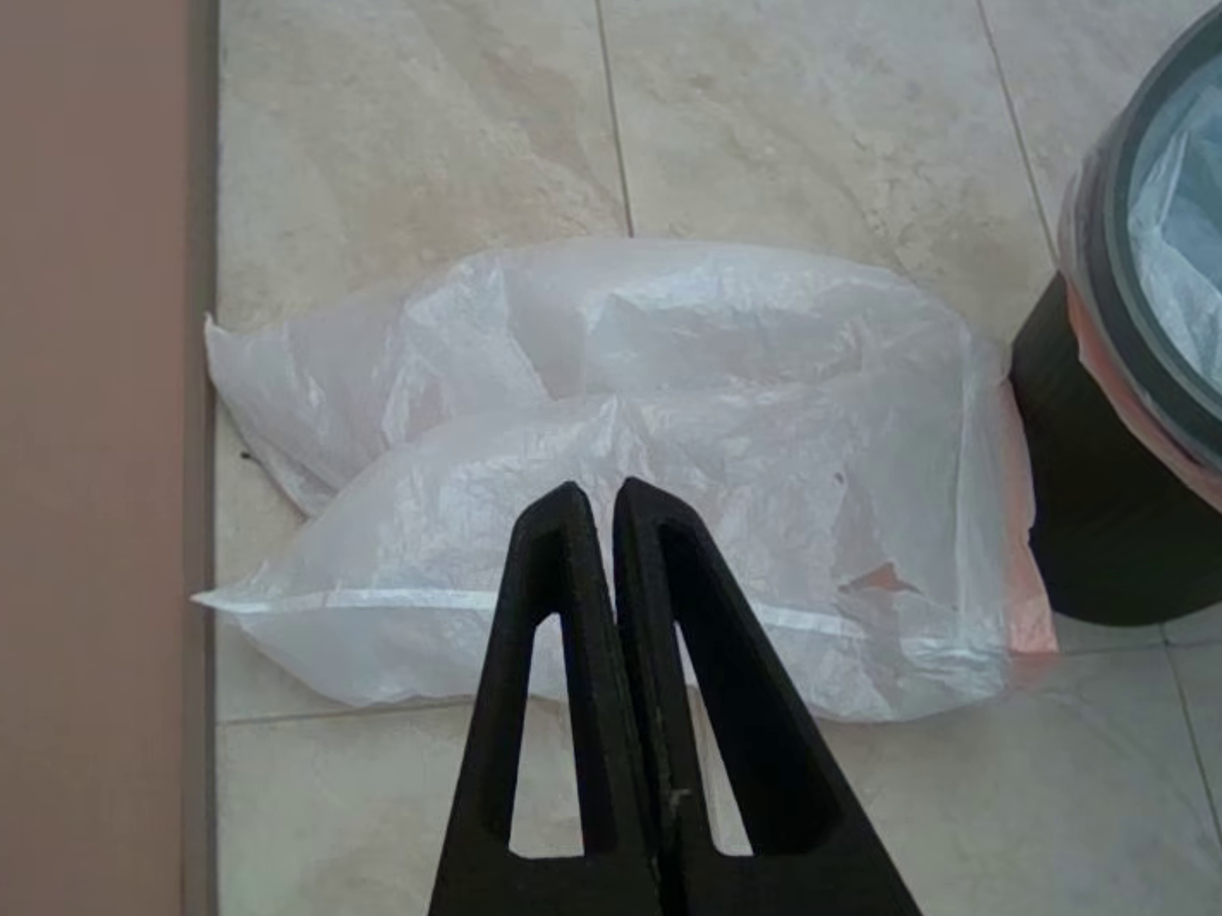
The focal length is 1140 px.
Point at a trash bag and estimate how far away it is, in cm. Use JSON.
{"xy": [758, 377], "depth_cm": 68.3}
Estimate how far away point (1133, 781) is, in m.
0.695
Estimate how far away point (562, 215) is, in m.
0.858
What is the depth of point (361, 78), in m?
0.901
